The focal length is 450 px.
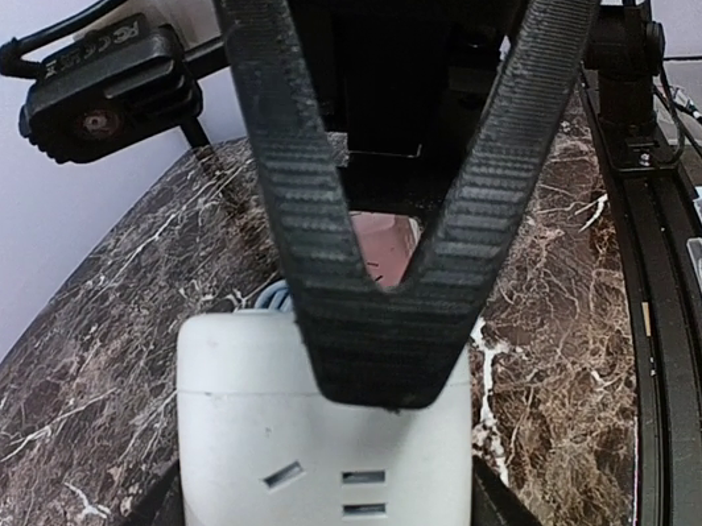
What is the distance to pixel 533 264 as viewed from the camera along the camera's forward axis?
33.8cm

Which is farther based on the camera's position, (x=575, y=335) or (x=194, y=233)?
(x=194, y=233)

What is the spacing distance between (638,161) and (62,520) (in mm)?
599

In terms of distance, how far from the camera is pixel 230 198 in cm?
59.8

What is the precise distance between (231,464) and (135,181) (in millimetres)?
792

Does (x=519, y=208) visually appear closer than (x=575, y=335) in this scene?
Yes

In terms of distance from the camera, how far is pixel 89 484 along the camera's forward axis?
300 millimetres

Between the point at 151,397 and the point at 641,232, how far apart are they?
1.430 feet

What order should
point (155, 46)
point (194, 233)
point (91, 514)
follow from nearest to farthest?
1. point (155, 46)
2. point (91, 514)
3. point (194, 233)

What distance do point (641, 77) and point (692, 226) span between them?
0.158 metres

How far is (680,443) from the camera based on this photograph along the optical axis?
0.641ft

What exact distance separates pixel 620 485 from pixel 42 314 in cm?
68.2

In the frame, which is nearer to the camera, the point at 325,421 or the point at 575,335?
the point at 325,421

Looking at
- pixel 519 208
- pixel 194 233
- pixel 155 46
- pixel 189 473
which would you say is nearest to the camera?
pixel 519 208

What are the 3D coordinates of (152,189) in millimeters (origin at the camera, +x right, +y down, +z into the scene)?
(-350, -129, 739)

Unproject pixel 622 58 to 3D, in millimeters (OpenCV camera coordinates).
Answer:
(254, -184, 338)

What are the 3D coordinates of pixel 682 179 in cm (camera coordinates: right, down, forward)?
(30.9, -7.3, 33.8)

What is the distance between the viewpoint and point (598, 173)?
15.31 inches

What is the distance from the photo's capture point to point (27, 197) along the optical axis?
555 mm

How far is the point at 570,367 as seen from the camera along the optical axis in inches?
10.31

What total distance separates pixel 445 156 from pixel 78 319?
52.2cm

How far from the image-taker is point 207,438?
0.074m

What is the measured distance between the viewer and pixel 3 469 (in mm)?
331
